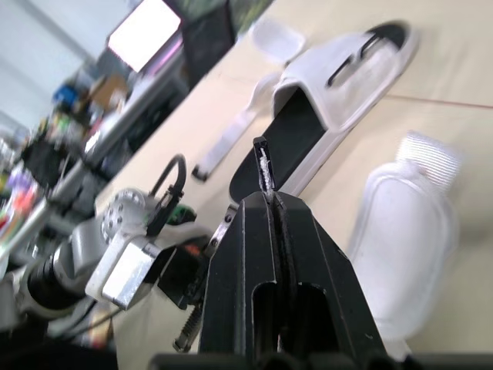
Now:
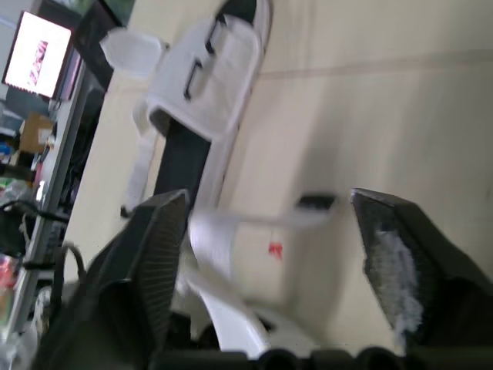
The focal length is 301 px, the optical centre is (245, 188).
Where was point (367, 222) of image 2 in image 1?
on the gripper
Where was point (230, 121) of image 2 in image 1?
[349, 120]
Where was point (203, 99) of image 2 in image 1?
[338, 91]
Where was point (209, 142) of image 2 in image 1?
[324, 131]
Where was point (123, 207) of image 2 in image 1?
[197, 168]
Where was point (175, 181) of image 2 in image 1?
[273, 154]
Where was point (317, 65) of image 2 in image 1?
[454, 100]
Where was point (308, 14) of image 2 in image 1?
[456, 58]
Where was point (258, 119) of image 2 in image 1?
[374, 128]
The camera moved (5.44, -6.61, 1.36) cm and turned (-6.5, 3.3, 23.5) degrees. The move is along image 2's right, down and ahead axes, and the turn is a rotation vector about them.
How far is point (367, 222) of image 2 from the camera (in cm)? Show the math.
In image 1: it moves with the camera, so can't triangulate
Depth ≈ 9.1 cm
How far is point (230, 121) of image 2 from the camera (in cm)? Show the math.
In image 1: (349, 120)
Lens distortion: small
With the camera's turn undone = (349, 120) rotated by (6.5, -3.3, -23.5) degrees = (291, 51)
Disparity in y = 51 - 121 = -70 px
Pixels from centre = 51 - 188 = -137 px
Depth = (focal length * move down - pixels from centre * move ahead) / disparity = (301 * (-6.61) - (-137) * 1.36) / (-70) = (-1989.61 - (-186.32)) / (-70) = -1803.29 / (-70) = 25.8 cm
